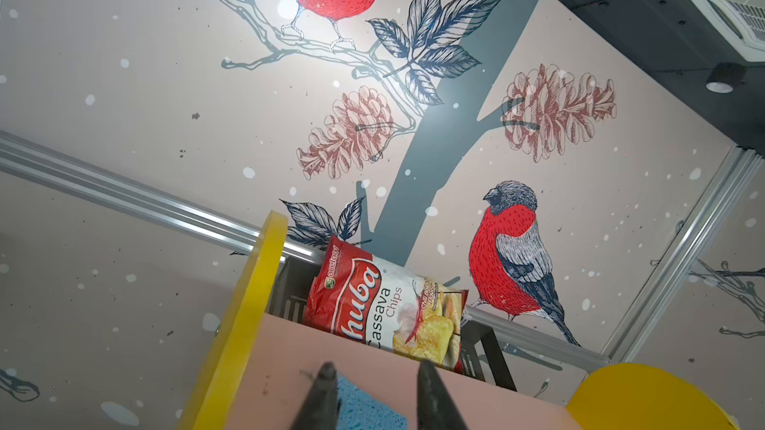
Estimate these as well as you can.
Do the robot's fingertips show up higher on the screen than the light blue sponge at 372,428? yes
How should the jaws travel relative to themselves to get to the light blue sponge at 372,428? left: 0 millimetres, down: 185 millimetres, forward: 87 millimetres
